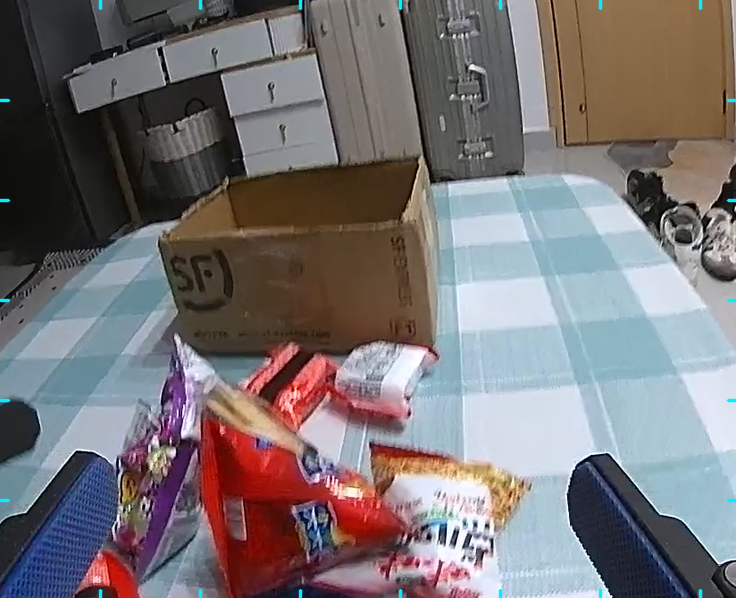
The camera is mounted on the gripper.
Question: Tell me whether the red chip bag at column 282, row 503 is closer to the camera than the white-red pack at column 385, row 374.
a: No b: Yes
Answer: b

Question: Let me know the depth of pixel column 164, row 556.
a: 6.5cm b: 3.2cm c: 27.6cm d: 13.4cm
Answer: c

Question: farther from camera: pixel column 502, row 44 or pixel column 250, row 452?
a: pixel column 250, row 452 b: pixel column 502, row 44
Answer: b

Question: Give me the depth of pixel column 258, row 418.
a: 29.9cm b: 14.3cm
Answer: a

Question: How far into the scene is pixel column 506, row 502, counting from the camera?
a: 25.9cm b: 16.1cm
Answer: a

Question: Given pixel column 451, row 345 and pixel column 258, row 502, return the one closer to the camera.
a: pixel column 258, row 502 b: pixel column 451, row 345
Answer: a

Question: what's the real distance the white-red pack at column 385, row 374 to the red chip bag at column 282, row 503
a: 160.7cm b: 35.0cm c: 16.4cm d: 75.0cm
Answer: c

